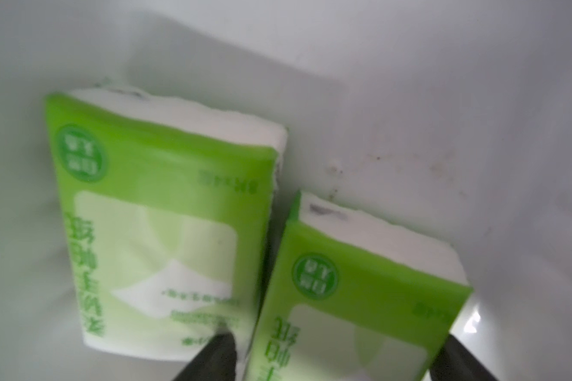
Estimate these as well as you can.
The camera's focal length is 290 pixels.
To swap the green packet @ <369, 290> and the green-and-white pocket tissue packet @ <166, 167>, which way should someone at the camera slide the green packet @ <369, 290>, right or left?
Left.
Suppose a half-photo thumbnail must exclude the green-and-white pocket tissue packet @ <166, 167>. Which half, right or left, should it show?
Right.
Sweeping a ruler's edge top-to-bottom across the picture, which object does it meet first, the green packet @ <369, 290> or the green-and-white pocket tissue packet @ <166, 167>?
The green-and-white pocket tissue packet.
